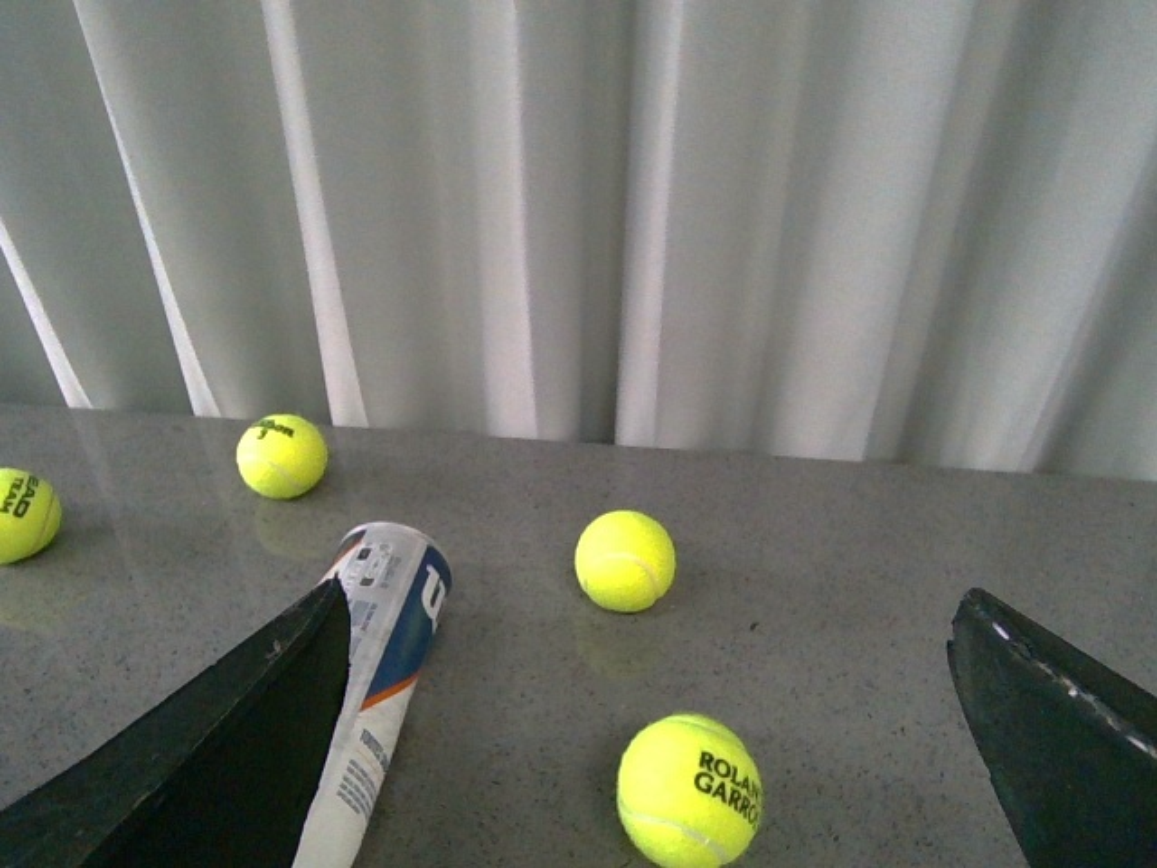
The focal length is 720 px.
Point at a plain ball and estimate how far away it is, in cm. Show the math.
Pixel: (624, 559)
Endpoints: (573, 561), (677, 561)
Span in the image = 677 - 573 = 104 px
Physical span ~ 6.7 cm
Distance from the camera = focal length * physical span / span in the image = 720 * 6.7 / 104 = 46.4 cm
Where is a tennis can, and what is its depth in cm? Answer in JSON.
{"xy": [376, 688], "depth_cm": 36.4}
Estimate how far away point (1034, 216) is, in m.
0.56
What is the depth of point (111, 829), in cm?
5.8
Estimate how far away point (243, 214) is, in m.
0.61
